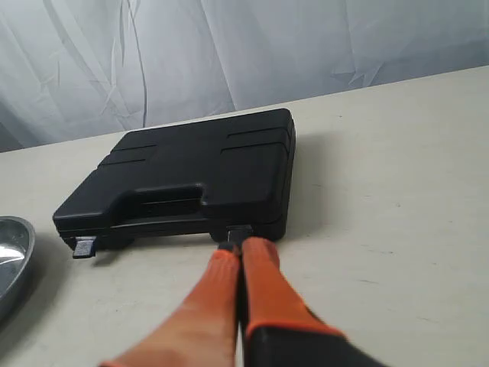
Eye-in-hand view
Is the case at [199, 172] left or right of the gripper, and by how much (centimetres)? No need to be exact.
left 5 centimetres
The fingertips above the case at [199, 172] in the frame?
no
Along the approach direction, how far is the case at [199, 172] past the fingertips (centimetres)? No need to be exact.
31 centimetres
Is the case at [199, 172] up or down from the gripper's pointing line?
down
